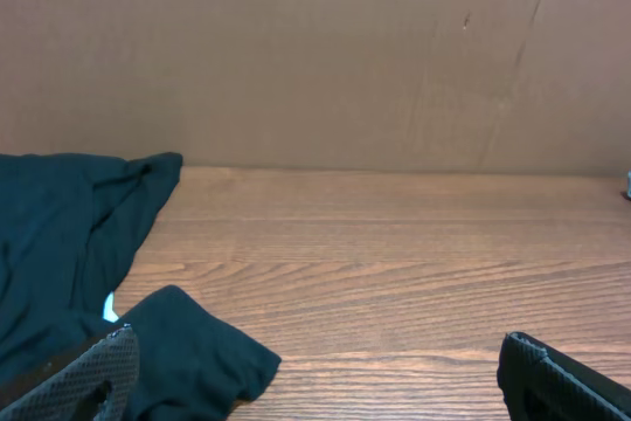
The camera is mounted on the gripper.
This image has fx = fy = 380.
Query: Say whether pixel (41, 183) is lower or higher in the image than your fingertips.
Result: Higher
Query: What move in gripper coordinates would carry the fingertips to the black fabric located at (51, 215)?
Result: Left by 28.1 cm / down by 10.4 cm / forward by 27.8 cm
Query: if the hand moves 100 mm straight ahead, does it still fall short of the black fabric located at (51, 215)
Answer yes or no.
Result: Yes
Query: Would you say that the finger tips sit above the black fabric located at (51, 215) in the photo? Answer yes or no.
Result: No
